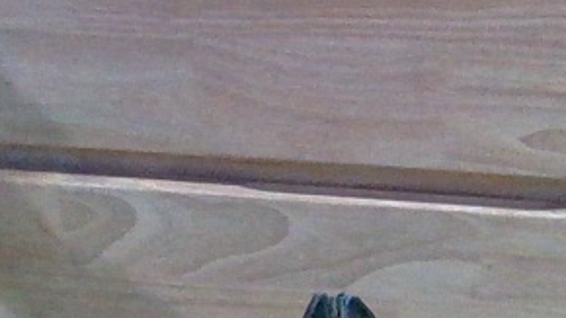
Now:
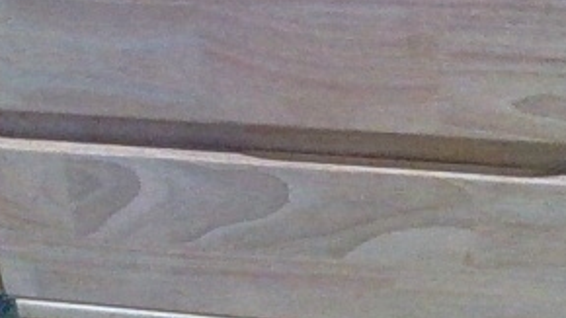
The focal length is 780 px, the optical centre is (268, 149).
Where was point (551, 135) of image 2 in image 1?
[560, 170]
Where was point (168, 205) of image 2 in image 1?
[165, 237]
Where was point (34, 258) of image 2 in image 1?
[28, 288]
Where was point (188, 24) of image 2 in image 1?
[183, 58]
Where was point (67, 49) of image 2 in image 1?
[58, 82]
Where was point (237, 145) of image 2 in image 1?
[235, 177]
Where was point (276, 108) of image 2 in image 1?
[275, 142]
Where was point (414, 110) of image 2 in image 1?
[419, 144]
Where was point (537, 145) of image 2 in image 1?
[546, 179]
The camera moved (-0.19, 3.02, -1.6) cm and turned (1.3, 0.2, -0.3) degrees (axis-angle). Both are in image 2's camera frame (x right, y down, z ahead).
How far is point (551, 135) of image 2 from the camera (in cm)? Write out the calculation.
Match in image 1: (560, 170)
Lens distortion: small
Corrected for the turn = (560, 170) rotated by (-1.3, -0.2, 0.3) degrees = (557, 189)
Disparity in y = 189 − 135 = 54 px
Pixels from centre = 189 − 149 = 40 px
Depth = (focal length × move down − pixels from centre × move ahead) ÷ disparity = (780 × 3.02 − 40 × (-1.6)) ÷ 54 = (2355.6 − (-64)) ÷ 54 = 2419.6 ÷ 54 = 44.8 cm
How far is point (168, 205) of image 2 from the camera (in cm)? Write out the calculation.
Match in image 1: (165, 237)
Lens distortion: small
Corrected for the turn = (165, 237) rotated by (-1.3, -0.2, 0.3) degrees = (161, 254)
Disparity in y = 254 − 205 = 49 px
Pixels from centre = 254 − 149 = 105 px
Depth = (focal length × move down − pixels from centre × move ahead) ÷ disparity = (780 × 3.02 − 105 × (-1.6)) ÷ 49 = (2355.6 − (-168)) ÷ 49 = 2523.6 ÷ 49 = 51.5 cm
